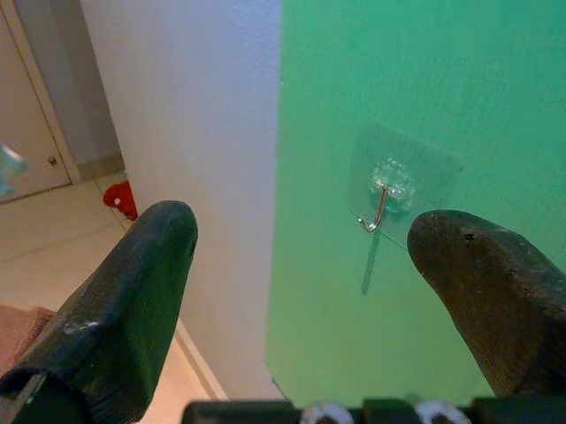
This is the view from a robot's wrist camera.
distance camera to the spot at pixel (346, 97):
18.2cm
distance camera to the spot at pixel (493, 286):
7.1cm
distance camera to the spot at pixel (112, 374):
6.0cm
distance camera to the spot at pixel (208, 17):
28.3cm
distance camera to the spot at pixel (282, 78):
22.4cm
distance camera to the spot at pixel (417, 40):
13.9cm
